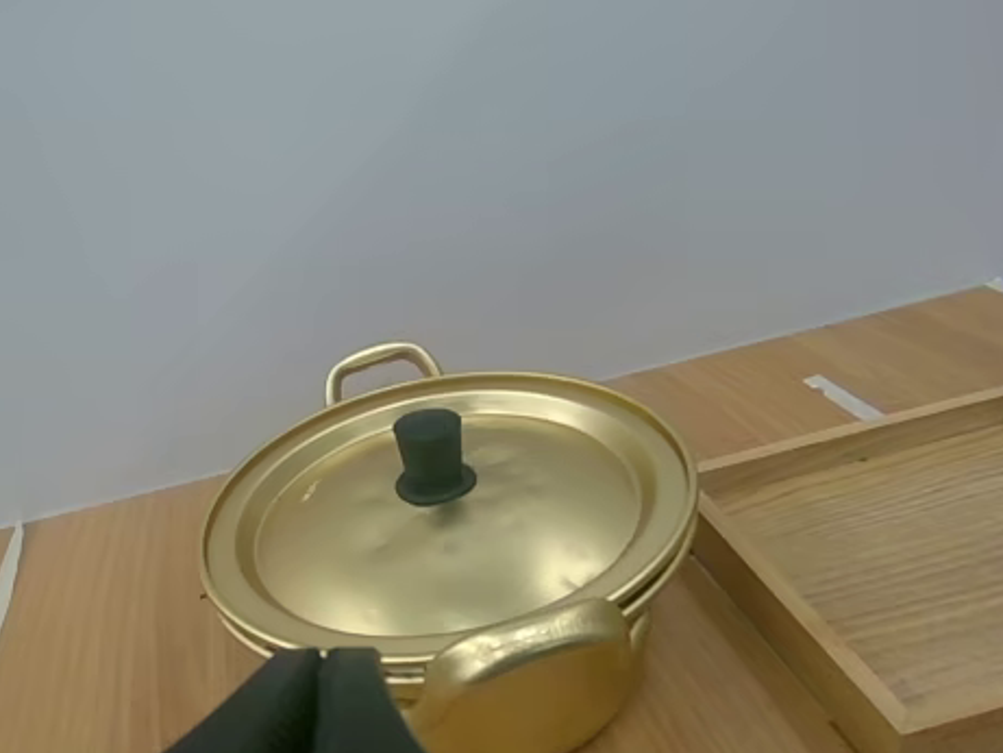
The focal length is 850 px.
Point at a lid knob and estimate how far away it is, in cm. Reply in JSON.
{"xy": [436, 475], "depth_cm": 28.0}
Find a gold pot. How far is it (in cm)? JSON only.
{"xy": [492, 536], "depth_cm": 26.3}
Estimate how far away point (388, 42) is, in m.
0.402
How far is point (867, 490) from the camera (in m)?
0.361
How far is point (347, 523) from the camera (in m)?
0.285
